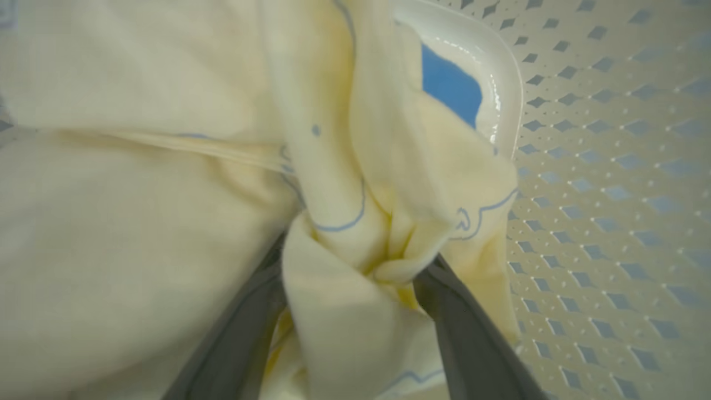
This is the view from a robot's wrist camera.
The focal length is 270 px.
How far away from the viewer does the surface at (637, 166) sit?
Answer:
9.2 cm.
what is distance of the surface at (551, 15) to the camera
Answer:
10.3 cm.
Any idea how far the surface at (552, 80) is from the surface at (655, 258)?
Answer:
7.9 cm.
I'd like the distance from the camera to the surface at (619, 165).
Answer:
9.8 cm.
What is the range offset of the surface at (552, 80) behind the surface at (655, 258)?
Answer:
3.2 cm.
